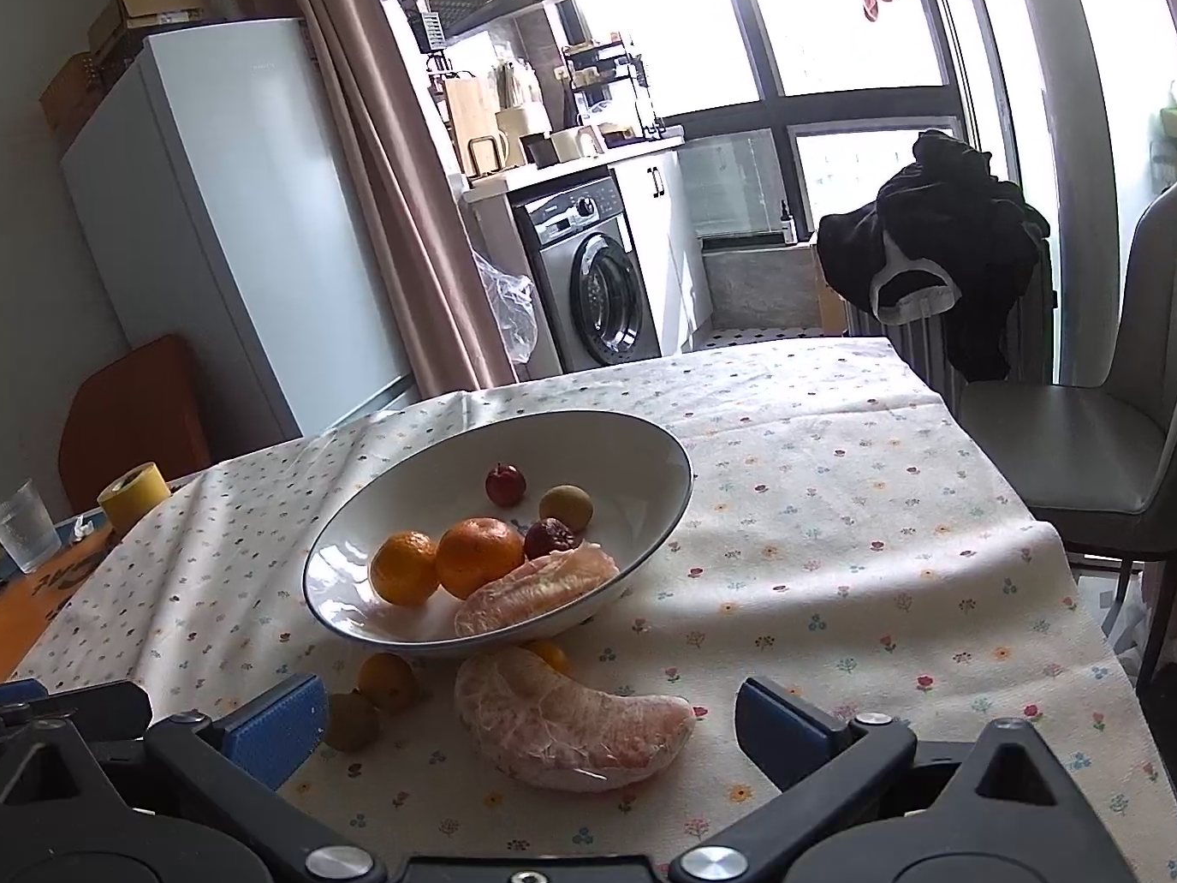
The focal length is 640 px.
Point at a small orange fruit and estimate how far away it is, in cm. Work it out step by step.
Location: (403, 576)
Endpoints: (403, 532), (403, 605)
Apparent size = 605 - 532 = 73 px
Actual size ≈ 3.7 cm
Depth = focal length * actual size / apparent size = 640 * 3.7 / 73 = 32.4 cm
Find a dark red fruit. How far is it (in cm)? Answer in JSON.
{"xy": [508, 484], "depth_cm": 38.2}
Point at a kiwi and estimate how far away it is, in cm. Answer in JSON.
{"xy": [350, 731], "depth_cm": 25.4}
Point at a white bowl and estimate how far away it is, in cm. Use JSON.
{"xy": [631, 465], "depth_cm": 35.0}
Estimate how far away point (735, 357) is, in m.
0.51
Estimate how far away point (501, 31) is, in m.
2.25
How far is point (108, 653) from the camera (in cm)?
39.2
